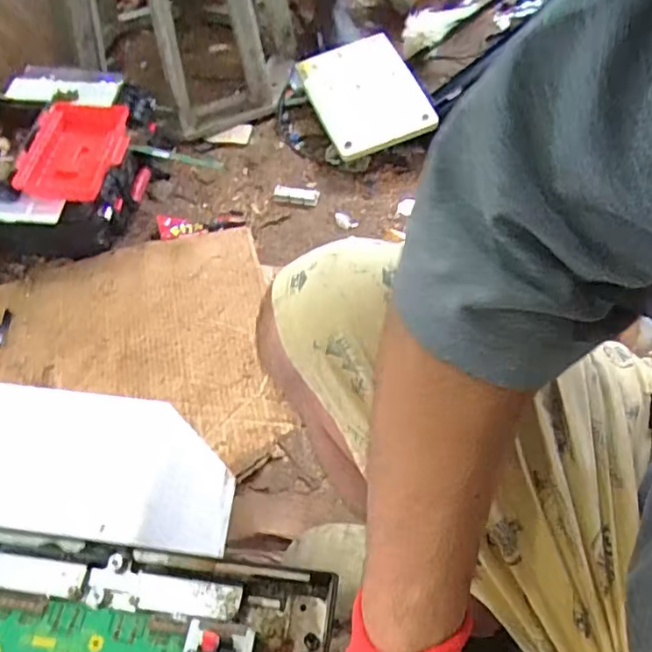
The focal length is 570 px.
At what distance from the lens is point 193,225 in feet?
3.491

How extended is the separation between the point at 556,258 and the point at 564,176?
0.034 m

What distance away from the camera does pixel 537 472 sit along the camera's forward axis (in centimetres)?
34.1

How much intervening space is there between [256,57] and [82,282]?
555 mm

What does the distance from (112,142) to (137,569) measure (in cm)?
77.0

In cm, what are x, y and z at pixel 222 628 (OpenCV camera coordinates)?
(-6.5, 18.9, 34.5)

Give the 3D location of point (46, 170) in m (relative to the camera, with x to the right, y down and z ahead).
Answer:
(-0.438, -0.242, 0.943)

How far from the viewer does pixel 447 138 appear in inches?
9.76

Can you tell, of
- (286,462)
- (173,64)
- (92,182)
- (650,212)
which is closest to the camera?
(650,212)

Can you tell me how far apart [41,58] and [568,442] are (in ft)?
4.127

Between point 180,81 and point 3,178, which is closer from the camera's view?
point 3,178

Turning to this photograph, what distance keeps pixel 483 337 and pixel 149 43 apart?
1296 mm

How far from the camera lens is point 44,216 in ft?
3.042

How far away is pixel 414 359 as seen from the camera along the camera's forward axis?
260 mm

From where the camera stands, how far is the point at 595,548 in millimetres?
324

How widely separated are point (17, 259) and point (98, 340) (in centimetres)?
28.5

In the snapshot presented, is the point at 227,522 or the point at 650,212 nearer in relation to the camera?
the point at 650,212

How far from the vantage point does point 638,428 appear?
357 millimetres

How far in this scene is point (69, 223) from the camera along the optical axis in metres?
0.965

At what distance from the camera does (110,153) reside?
96.8 centimetres

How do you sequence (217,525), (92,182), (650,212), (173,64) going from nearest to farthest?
(650,212) → (217,525) → (92,182) → (173,64)

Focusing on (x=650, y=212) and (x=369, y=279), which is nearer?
(x=650, y=212)

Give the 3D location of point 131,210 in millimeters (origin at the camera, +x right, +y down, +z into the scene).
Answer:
(-353, -206, 1077)
